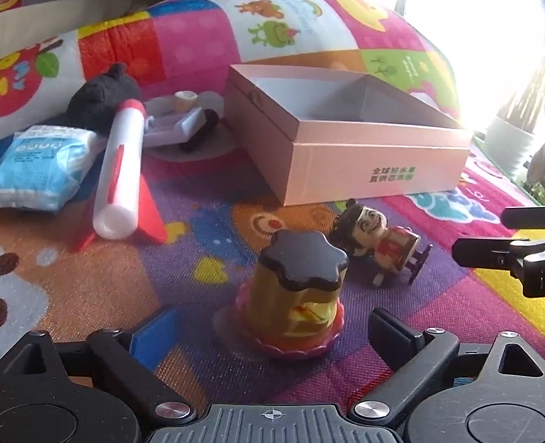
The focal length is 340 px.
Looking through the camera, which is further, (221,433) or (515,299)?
(515,299)

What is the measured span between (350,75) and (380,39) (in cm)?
17.2

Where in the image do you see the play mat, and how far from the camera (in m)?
(45, 275), 0.168 m

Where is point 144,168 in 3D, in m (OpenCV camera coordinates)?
(-0.112, -0.047, 0.280)

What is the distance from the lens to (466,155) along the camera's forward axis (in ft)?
0.963

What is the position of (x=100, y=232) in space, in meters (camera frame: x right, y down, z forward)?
(-0.105, 0.006, 0.188)

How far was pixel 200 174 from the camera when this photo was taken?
0.282 meters

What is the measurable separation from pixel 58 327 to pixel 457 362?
0.174 meters

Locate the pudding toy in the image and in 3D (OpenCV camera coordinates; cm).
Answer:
(293, 294), at (0.8, 2.8, 13.0)

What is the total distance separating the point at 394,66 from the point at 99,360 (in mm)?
581

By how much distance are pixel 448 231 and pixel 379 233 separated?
10.7 cm

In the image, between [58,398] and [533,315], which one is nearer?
[58,398]

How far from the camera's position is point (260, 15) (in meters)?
0.416

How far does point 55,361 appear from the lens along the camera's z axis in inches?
2.72

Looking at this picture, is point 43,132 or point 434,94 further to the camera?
point 434,94

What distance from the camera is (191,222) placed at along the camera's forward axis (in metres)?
0.226

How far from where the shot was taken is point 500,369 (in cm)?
6.6

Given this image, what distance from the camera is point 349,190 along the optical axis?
26.5 cm

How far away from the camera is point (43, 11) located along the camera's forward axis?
0.663 m
